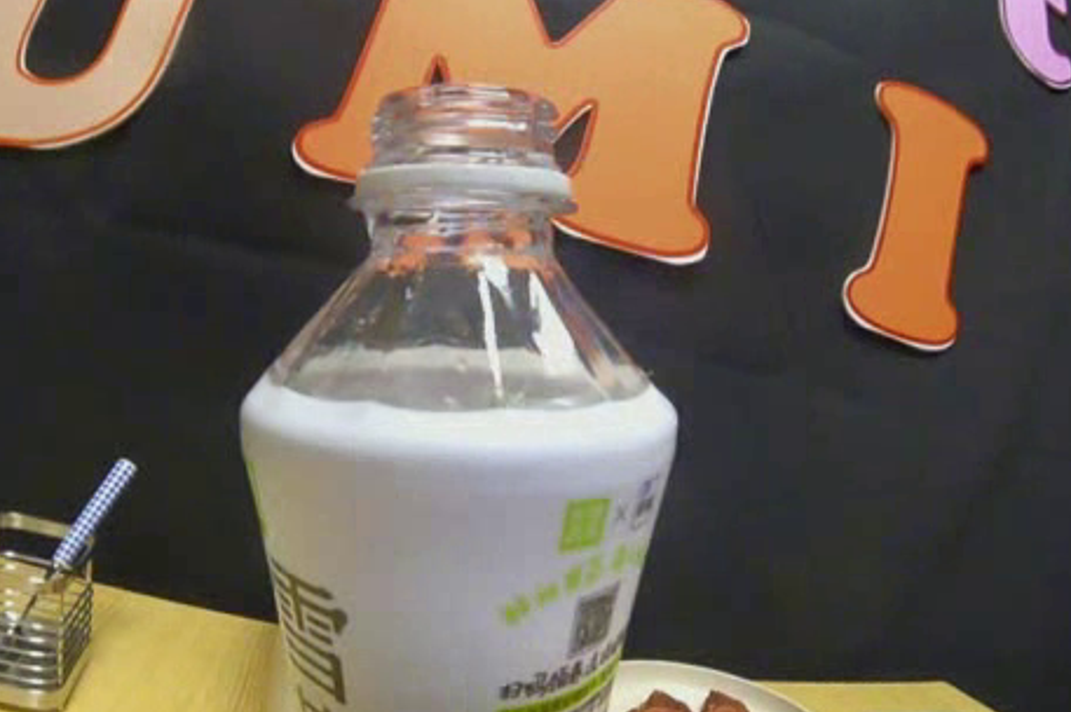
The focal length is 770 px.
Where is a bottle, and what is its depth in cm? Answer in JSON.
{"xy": [458, 420], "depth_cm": 8.0}
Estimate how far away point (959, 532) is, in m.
0.708
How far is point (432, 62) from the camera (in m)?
0.554
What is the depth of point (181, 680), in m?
0.414
